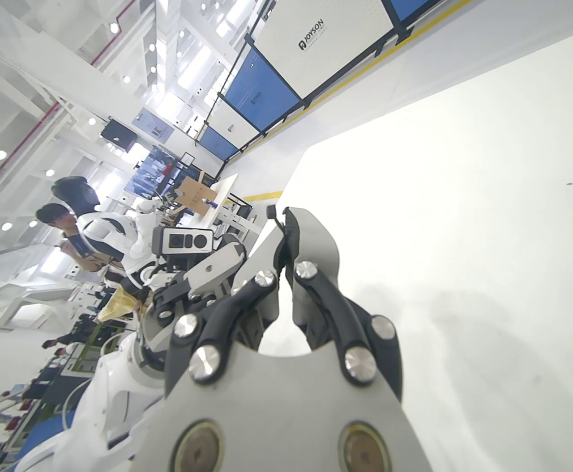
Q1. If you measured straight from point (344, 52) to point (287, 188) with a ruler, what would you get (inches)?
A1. 107.7 in

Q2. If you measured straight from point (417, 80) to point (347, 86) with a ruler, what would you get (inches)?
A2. 45.0 in

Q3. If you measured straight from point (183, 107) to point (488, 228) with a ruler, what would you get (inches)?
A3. 245.3 in

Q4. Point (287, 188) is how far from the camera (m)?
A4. 0.687 m

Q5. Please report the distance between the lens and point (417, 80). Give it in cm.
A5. 164.1 cm

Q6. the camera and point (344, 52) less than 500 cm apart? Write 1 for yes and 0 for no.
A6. 1

